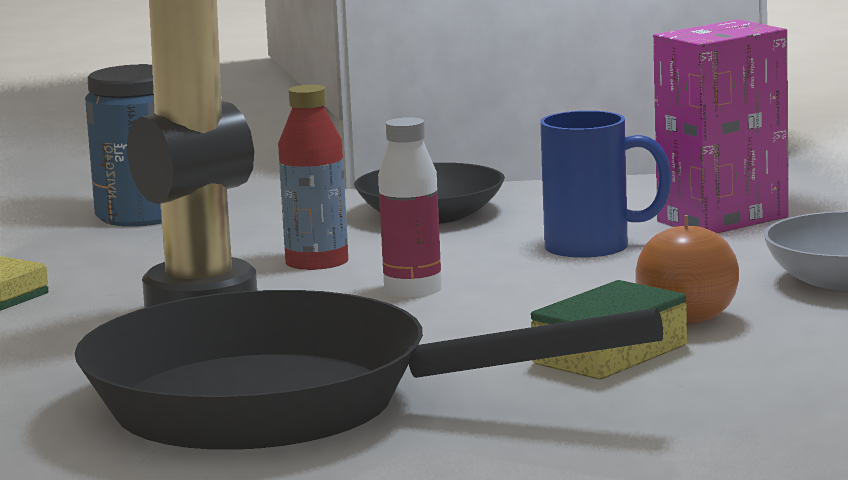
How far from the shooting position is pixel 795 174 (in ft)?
7.519

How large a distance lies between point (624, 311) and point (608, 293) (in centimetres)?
4.6

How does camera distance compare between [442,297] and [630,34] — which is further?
[630,34]

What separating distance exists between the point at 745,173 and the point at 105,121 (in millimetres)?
556

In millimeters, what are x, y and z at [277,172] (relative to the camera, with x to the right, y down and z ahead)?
(-139, -64, 2389)

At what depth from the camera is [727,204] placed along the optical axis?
2109 millimetres

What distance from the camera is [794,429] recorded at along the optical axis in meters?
1.643

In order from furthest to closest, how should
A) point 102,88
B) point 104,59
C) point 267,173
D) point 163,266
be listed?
point 104,59 → point 267,173 → point 102,88 → point 163,266

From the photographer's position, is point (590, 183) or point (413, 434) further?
point (590, 183)

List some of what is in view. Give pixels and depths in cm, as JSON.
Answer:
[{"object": "mug", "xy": [592, 182], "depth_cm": 204.2}, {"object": "bottle", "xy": [409, 212], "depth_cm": 195.3}]

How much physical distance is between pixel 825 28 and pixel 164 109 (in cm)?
126.2

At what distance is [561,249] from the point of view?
81.28 inches

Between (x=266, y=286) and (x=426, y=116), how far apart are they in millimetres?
340

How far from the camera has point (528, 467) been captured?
159.8 cm

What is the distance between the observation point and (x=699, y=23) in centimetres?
228.2

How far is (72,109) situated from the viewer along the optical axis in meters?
2.707

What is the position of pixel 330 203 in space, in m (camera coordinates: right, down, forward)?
(-0.076, -0.030, 2.049)

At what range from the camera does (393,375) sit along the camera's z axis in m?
1.685
